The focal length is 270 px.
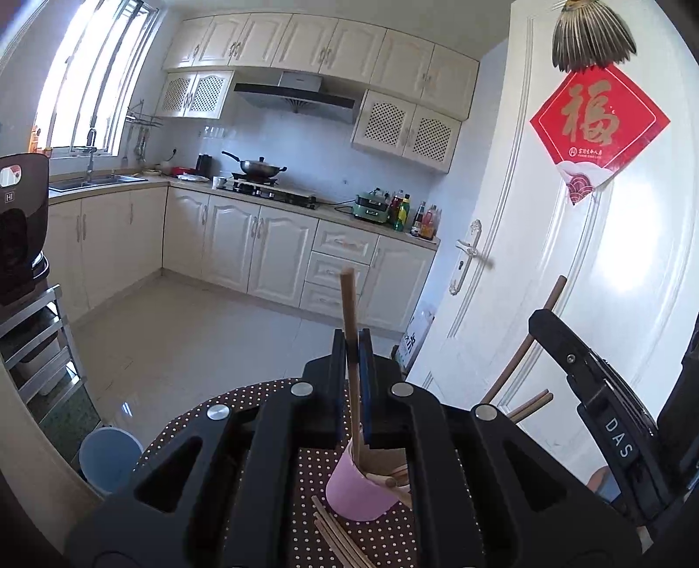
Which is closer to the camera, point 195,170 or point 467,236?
point 467,236

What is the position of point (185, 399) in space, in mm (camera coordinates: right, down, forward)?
(-716, 553, 905)

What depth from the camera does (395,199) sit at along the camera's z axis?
202.1 cm

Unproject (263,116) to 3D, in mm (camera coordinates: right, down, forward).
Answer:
(-722, -1256, 1880)

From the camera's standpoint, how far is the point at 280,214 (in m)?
1.660

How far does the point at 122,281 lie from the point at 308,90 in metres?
1.786

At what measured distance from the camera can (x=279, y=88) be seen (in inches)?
58.04

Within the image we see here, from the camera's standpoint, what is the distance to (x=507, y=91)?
0.619 meters

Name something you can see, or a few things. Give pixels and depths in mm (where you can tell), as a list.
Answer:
- brown dotted table (262, 398)
- white door (546, 245): 479 mm
- blue bin (109, 459)
- pink cup (354, 492): 182 mm
- wooden chopstick (350, 323): 113 mm
- metal shelf rack (31, 345)

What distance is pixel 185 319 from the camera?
4.566 feet

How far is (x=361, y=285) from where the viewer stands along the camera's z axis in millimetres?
1810

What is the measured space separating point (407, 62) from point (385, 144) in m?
0.655

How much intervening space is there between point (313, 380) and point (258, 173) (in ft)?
6.528

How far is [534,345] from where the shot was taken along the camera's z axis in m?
0.457

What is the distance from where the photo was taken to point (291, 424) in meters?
0.061

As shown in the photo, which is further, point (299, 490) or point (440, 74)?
point (440, 74)

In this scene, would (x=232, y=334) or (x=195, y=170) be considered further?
(x=195, y=170)

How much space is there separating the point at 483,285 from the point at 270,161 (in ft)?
6.224
